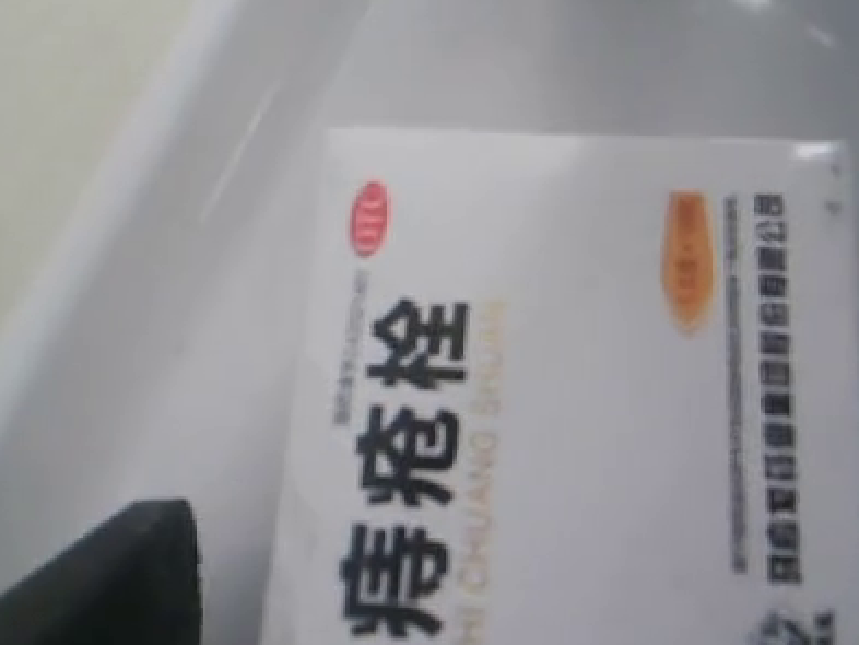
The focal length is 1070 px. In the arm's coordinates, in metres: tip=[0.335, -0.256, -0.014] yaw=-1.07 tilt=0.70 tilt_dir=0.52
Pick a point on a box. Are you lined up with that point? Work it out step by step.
Box: pixel (573, 541)
Going straight down, the gripper lands at: (539, 583)
Offset right in the picture ≈ 0.003 m
Offset up in the picture ≈ 0.002 m
Picture right, in the arm's axes = (cos(yaw), sin(yaw)) = (cos(-1.07), sin(-1.07)) = (0.480, -0.877)
Picture up, in the arm's axes = (-sin(yaw), cos(yaw)) = (0.877, 0.480)
Move = offset right * picture right + offset up * picture up = 0.003 * (0.480, -0.877) + 0.002 * (0.877, 0.480) = (0.003, -0.002) m
New position = tip + move = (0.335, -0.256) + (0.003, -0.002) = (0.338, -0.258) m
Length of the move = sqrt(0.003^2 + (-0.002)^2) = 0.004 m
Lined up (within 0.02 m)? 0.004 < 0.02, so yes
